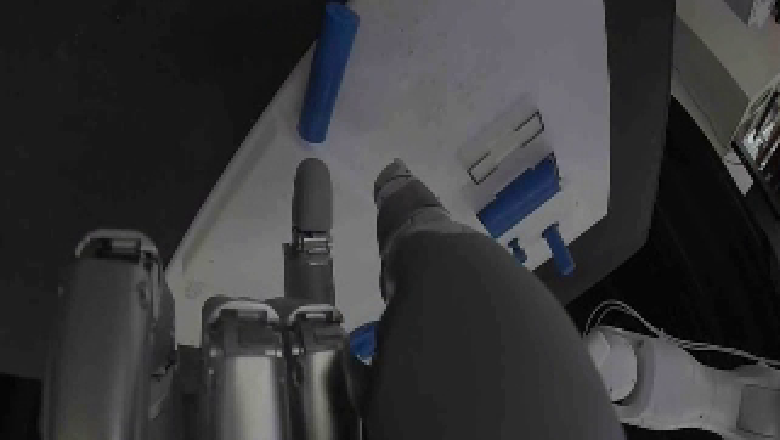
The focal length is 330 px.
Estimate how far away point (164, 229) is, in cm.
17.8
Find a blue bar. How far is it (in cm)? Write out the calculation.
Pixel: (331, 71)
Endpoints: (306, 141), (344, 6)
Span in the image = √((344 - 306)² + (141 - 6)²) = 140 px
Actual span ≈ 5.3 cm
Distance from the camera = focal length × actual span / span in the image = 330 × 5.3 / 140 = 12.5 cm
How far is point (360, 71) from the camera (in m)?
0.144
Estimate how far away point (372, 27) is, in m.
0.129
